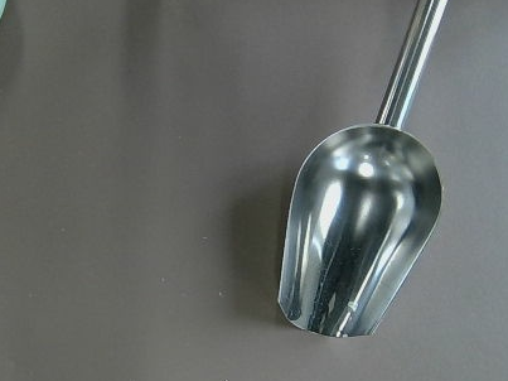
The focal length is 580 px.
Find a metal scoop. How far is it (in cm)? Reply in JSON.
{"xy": [368, 188], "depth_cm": 40.6}
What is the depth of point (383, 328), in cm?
42.1
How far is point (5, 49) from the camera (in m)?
0.442
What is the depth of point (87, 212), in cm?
43.3
